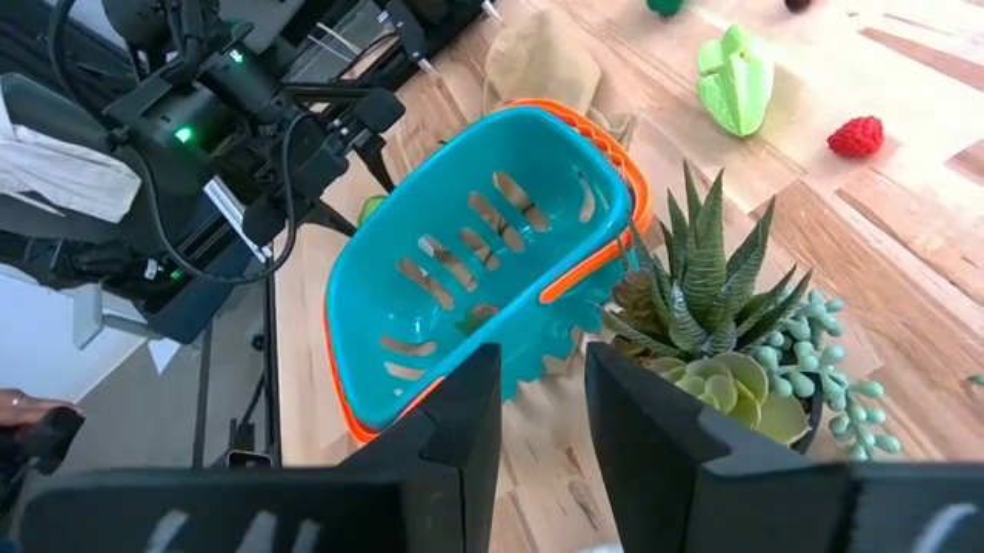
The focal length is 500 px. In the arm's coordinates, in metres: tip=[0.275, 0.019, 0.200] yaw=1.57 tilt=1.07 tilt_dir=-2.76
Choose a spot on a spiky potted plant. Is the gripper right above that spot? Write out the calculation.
Spiky potted plant: pixel (729, 340)
Spot straight below the gripper: (751, 503)
Gap right in the picture ≈ 0.022 m (measured in the arm's xy plane; from this camera angle, the point appears left of the landing spot)
Gap up in the picture ≈ 0.052 m
Picture right, in the arm's axes = (cos(yaw), sin(yaw)) = (cos(1.57), sin(1.57)) = (0.001, 1.000)
Picture up, in the arm's axes = (-sin(yaw), cos(yaw)) = (-1.000, 0.001)
Move = gap right · picture right + gap up · picture up = 0.022 · (0.001, 1.000) + 0.052 · (-1.000, 0.001) = (-0.052, 0.022) m
New position = tip + move = (0.275, 0.019) + (-0.052, 0.022) = (0.223, 0.041) m
Length of the move = √((-0.052)² + 0.022²) = 0.056 m
Lined up (within 0.02 m)? 0.056 ≥ 0.02, so no
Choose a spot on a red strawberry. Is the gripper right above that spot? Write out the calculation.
Red strawberry: pixel (855, 140)
Spot straight below the gripper: (751, 503)
Gap right in the picture ≈ 0.111 m
Gap up in the picture ≈ 0.184 m
Picture right, in the arm's axes = (cos(yaw), sin(yaw)) = (cos(1.57), sin(1.57)) = (0.001, 1.000)
Picture up, in the arm's axes = (-sin(yaw), cos(yaw)) = (-1.000, 0.001)
Move = gap right · picture right + gap up · picture up = 0.111 · (0.001, 1.000) + 0.184 · (-1.000, 0.001) = (-0.184, 0.111) m
New position = tip + move = (0.275, 0.019) + (-0.184, 0.111) = (0.091, 0.130) m
Length of the move = √((-0.184)² + 0.111²) = 0.215 m
Lined up (within 0.02 m)? 0.215 ≥ 0.02, so no
